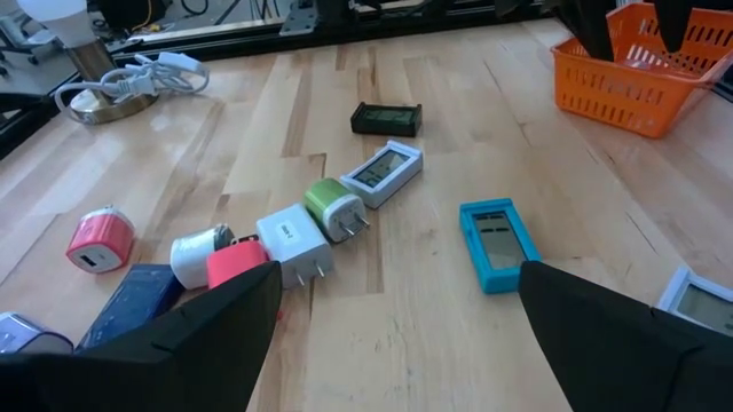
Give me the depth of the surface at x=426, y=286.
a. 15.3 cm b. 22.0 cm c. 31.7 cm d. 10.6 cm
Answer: b.
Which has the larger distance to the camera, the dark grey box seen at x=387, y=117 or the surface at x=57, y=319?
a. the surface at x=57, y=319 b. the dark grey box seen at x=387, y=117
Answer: b.
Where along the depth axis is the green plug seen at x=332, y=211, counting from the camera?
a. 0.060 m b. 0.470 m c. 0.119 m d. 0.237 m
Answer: d.
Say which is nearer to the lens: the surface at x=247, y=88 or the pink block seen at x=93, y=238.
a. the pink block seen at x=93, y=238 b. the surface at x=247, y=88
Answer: a.
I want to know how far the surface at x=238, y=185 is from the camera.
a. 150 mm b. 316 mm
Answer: b.
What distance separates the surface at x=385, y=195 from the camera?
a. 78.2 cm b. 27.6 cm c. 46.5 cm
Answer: b.
